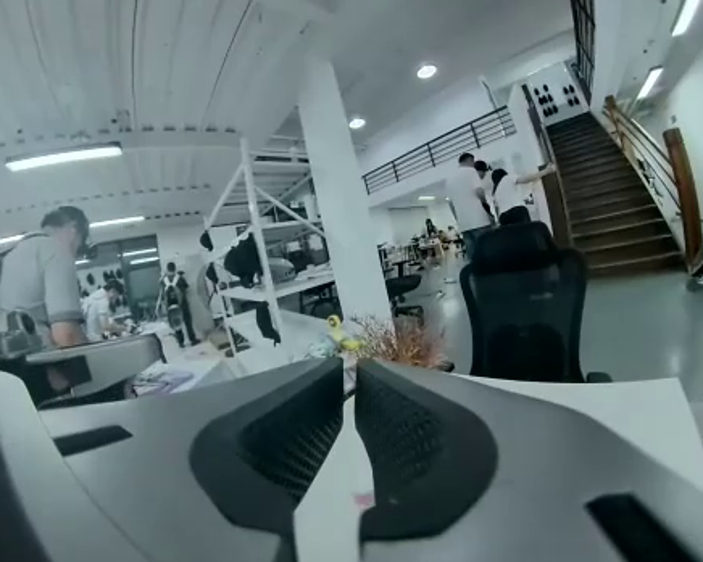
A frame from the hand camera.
(1) Estimate the distance that separates the spot at pixel (213, 264) and the spot at pixel (368, 255). (Unit: centimeters)
Solution: 207 centimeters
(2) How far away from the viewer does the spot at pixel (487, 211) sit (centimeters)?
Solution: 230 centimeters
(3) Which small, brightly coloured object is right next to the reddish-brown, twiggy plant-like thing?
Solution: A yellow figure-like object
(4) The black office chair at pixel (521, 295) is how far from the camera (centimeters)?
Solution: 83 centimeters
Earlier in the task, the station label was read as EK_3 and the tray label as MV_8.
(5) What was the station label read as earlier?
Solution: EK_3
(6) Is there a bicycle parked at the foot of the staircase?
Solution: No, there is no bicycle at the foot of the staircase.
(7) am i right that the spot at pixel (407, 74) is further from camera than the spot at pixel (213, 264)
Solution: Yes
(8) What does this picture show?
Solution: A wide-angle view from behind a gripper with dark jaws shows a bright indoor workspace with people, desks, shelving, an office chair and a staircase.
